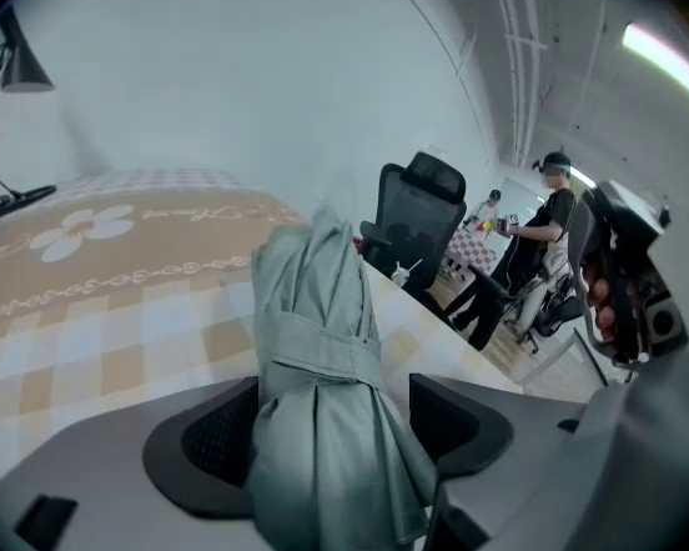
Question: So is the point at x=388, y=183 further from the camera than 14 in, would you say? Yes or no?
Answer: yes

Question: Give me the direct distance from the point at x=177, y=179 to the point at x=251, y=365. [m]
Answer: approx. 0.564 m

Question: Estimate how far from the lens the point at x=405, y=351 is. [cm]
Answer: approx. 16.4 cm

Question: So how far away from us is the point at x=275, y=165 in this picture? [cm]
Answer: approx. 79.0 cm

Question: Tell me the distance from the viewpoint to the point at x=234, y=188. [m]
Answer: approx. 0.424 m

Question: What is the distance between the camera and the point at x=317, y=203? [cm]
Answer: approx. 107.1 cm

